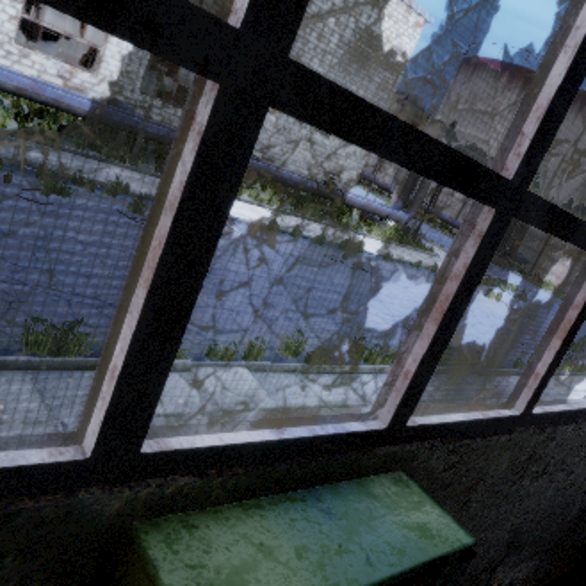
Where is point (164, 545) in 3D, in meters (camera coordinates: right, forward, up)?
(-0.37, 1.76, -0.76)

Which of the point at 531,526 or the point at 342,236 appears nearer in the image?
the point at 531,526

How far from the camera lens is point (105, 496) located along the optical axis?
172 centimetres

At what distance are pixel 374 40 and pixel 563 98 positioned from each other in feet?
100

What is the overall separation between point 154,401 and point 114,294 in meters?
8.58

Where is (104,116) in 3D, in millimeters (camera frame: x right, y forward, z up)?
(-6039, 20366, 5787)

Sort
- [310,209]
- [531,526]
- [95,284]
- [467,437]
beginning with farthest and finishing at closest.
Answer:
1. [310,209]
2. [95,284]
3. [531,526]
4. [467,437]

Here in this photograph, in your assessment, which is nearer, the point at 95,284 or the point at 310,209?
the point at 95,284

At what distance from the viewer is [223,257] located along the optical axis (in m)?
14.4

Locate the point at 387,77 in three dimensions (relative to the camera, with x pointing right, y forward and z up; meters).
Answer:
(5.34, 31.34, 11.80)

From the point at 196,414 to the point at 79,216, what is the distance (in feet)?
23.6

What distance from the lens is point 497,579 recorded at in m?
4.67

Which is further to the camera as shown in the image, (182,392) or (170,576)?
(182,392)

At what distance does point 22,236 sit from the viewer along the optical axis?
10.8 meters

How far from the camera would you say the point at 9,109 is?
18.9 metres

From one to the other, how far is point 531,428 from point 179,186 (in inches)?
117

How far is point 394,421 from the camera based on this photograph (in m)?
2.52

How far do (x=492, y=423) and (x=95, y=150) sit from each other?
1897cm

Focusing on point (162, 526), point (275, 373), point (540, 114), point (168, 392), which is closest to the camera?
point (162, 526)

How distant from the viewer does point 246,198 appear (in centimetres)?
2311

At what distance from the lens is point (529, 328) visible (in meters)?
21.8

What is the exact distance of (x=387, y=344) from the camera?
12937 mm

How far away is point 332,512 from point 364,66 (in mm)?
31024
